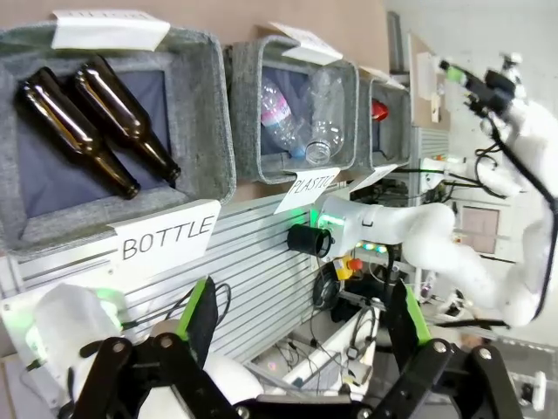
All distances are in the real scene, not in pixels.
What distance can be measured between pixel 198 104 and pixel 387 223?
2.116 ft

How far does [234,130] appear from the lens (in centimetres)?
45.5

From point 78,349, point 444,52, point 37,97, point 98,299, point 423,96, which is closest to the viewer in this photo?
point 37,97

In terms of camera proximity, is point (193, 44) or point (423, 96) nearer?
point (193, 44)

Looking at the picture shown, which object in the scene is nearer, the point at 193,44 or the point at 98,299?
the point at 193,44

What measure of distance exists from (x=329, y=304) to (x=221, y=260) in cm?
53.0

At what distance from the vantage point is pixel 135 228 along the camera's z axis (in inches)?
11.54

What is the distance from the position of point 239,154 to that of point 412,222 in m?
0.560

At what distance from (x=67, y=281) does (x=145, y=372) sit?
47.4 centimetres

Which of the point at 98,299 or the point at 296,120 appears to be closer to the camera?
the point at 98,299

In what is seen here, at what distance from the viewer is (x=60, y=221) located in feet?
1.000

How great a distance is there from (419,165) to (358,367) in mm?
1253

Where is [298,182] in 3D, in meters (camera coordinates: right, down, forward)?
(0.032, -0.052, 0.523)

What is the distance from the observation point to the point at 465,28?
2.514 metres

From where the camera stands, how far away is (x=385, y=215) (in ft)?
2.865

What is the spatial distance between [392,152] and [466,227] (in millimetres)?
1851

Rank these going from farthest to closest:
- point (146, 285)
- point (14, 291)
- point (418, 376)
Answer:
1. point (146, 285)
2. point (14, 291)
3. point (418, 376)

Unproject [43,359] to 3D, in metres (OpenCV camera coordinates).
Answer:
(-0.377, 0.231, 0.366)

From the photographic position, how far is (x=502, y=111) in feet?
1.754

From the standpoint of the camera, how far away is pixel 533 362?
2110 mm

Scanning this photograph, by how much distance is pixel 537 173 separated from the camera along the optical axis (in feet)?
1.638

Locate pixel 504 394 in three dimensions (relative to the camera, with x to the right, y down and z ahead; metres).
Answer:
(0.068, 0.055, 0.067)

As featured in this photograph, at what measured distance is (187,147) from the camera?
0.417 meters
